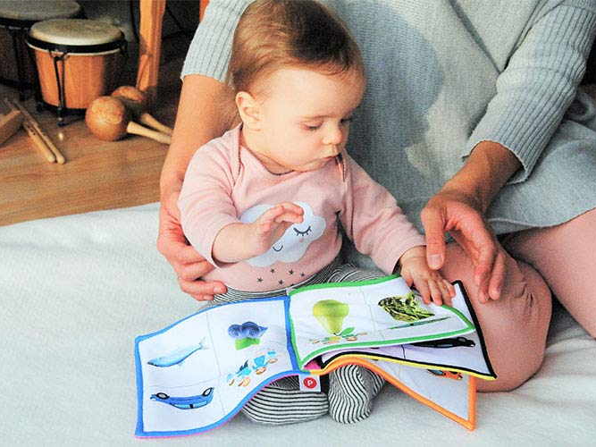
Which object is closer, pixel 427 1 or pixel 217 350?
pixel 217 350

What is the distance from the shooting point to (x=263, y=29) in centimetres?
104

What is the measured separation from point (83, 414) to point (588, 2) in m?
0.98

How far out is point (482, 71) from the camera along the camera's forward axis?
1301 millimetres

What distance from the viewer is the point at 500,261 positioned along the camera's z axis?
1072 mm

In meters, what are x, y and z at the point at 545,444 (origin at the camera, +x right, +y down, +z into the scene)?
(0.29, 0.26, 0.96)

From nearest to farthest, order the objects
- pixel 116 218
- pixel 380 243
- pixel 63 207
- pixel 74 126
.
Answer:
pixel 380 243 → pixel 116 218 → pixel 63 207 → pixel 74 126

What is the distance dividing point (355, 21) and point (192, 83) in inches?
11.1

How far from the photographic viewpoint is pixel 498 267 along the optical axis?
3.51 ft

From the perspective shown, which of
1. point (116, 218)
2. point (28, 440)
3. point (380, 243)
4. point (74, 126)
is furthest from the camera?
point (74, 126)

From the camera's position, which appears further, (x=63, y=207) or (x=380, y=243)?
(x=63, y=207)

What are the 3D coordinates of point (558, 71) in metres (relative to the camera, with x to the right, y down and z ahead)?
(0.40, -0.23, 1.26)

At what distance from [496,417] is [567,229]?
33 cm

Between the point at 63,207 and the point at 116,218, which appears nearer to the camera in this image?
the point at 116,218

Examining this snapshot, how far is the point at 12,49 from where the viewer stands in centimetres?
261

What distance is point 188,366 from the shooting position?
40.6 inches

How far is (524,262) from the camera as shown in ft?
4.12

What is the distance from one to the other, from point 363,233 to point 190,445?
0.41 m

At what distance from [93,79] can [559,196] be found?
1.68m

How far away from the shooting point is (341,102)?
3.39 ft

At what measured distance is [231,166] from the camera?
1113mm

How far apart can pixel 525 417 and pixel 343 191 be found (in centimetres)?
39

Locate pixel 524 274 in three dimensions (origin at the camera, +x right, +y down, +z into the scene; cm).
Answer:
(33, 8, 120)
